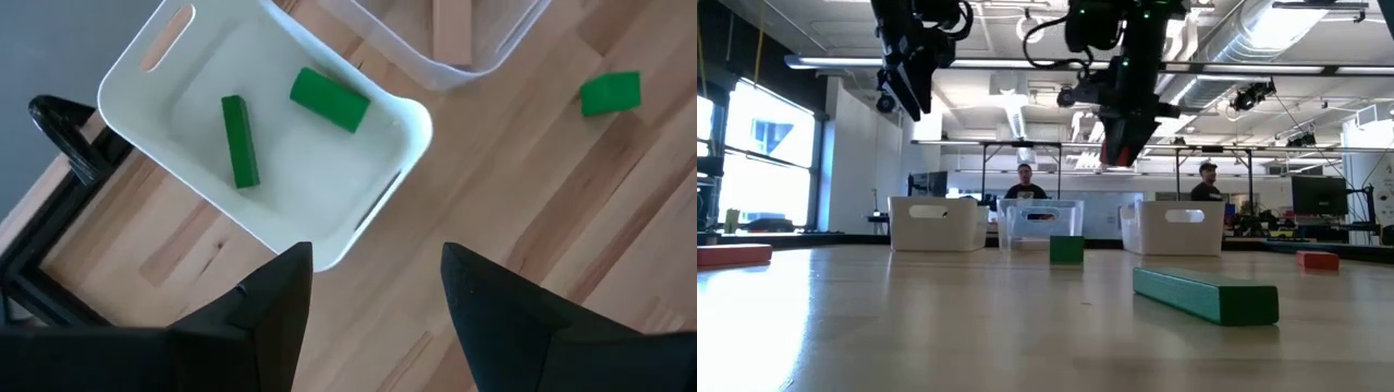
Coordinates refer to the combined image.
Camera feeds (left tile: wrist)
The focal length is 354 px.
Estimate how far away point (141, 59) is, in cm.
24.0
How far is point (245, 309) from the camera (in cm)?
6.5
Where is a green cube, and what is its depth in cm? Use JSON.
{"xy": [610, 93], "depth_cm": 29.5}
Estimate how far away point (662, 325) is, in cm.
33.0
